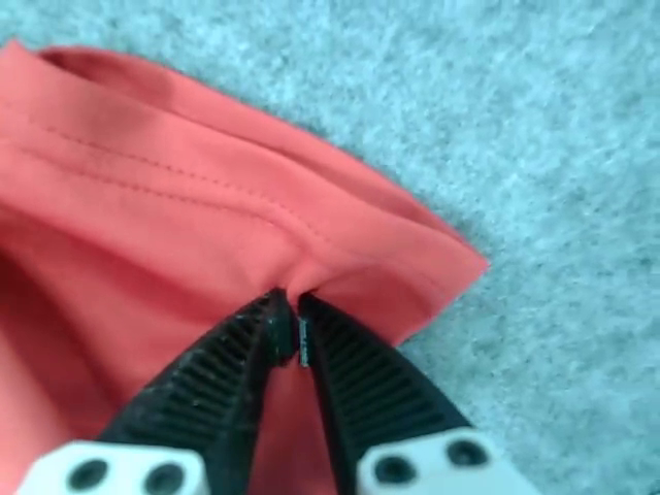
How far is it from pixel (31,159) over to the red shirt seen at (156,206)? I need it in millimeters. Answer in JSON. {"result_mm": 28}
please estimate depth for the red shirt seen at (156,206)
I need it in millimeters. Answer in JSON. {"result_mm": 108}
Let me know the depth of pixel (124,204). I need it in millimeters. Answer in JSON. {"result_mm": 108}
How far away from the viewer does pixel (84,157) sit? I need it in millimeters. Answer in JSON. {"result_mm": 104}
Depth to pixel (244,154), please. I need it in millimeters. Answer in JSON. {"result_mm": 101}
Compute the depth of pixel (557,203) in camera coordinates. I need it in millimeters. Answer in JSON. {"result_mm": 107}
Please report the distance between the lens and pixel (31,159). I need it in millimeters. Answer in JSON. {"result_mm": 103}
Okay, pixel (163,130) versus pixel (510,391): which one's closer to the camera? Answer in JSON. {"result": "pixel (163,130)"}
